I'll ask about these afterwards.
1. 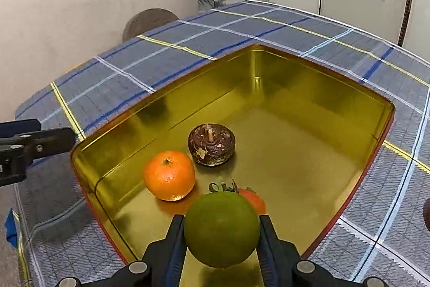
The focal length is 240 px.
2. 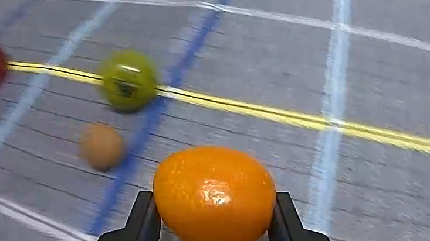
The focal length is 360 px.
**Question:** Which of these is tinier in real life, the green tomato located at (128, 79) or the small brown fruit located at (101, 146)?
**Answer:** small brown fruit

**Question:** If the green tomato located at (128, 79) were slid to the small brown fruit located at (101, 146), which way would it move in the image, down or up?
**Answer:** down

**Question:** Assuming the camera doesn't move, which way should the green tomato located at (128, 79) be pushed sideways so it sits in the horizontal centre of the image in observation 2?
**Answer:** right

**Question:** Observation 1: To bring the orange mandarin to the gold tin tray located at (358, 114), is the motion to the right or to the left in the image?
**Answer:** right

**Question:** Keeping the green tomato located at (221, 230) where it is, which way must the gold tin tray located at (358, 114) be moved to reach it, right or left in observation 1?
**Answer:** left

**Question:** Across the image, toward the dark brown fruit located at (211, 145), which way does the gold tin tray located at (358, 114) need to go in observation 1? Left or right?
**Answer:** left

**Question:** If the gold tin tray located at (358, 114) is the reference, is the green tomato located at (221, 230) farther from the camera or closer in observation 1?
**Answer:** closer

